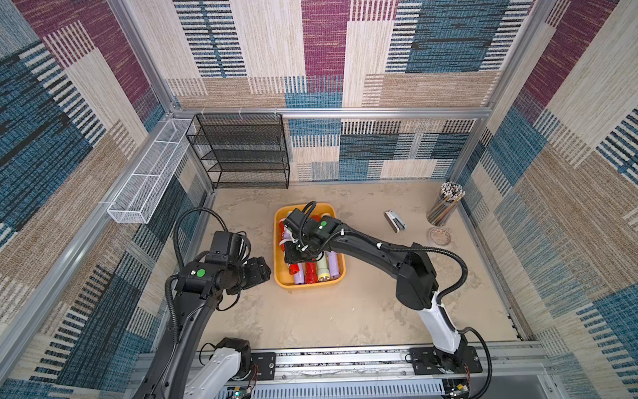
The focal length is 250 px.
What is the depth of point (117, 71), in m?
0.71
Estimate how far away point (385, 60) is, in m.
0.83
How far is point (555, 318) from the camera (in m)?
0.73
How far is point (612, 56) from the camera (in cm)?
56.1
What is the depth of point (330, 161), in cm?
117.4
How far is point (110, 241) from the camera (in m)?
0.68
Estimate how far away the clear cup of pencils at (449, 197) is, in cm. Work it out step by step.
Physical size ≈ 12.2 cm
Edges: (442, 212), (456, 182)
Size in pixels = √((456 − 442)² + (212 − 182)²) = 33 px
Distance from the camera = focal length × physical size / size in pixels = 250 × 12.2 / 33 = 92.4 cm
